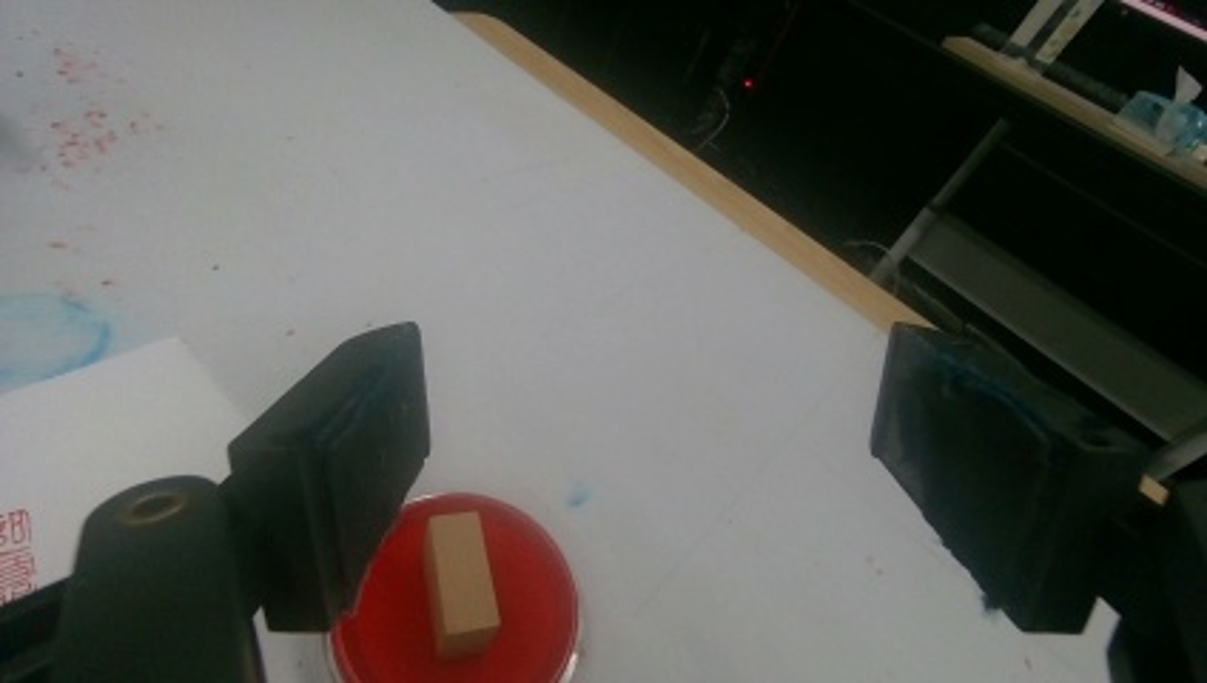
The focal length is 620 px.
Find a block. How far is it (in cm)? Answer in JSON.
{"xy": [462, 581], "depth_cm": 17.2}
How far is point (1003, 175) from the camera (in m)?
1.424
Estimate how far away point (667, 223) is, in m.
0.430
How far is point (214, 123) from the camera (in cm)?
34.4
